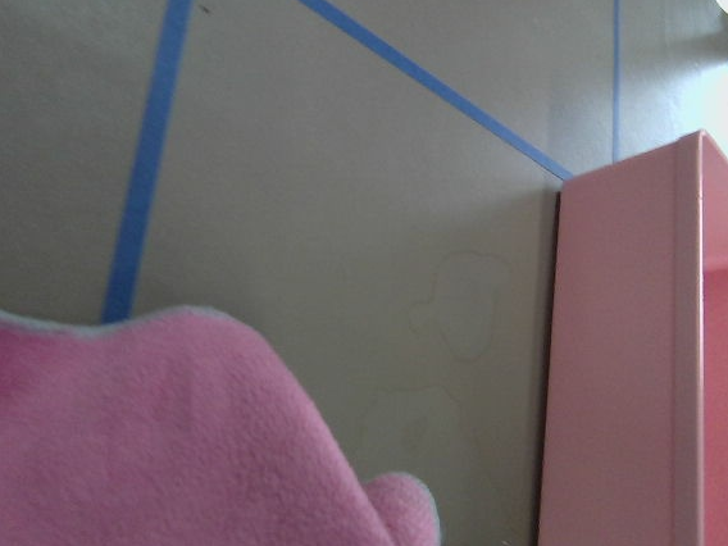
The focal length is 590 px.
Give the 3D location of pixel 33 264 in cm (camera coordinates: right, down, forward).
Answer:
(-11.2, -0.3, 20.1)

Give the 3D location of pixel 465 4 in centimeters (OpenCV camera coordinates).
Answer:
(6.7, -17.6, 39.0)

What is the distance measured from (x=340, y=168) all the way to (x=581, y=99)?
0.28 meters

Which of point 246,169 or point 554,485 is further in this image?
point 554,485

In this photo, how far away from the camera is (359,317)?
298mm

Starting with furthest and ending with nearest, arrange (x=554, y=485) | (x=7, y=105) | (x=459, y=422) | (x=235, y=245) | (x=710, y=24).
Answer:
(x=710, y=24)
(x=554, y=485)
(x=459, y=422)
(x=235, y=245)
(x=7, y=105)

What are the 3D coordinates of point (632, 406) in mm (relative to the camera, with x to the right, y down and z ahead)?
(163, 81, 356)

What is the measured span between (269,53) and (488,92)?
0.577 feet

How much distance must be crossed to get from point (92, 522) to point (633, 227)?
1.162 feet

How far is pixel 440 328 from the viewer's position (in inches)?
13.36

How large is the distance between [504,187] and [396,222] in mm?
110

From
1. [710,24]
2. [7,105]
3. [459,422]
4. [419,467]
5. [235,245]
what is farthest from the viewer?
[710,24]

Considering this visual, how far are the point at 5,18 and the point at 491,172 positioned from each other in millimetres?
278

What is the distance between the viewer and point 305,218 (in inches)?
11.08

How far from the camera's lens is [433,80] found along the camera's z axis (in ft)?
1.17

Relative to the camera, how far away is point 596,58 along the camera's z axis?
0.52m

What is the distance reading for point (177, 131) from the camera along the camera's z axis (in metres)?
0.24

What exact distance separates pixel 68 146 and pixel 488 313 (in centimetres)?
25.3

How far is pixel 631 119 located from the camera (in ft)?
1.81

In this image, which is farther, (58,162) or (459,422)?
(459,422)

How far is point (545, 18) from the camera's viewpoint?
1.513 ft

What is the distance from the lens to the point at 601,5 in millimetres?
535

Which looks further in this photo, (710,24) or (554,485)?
(710,24)
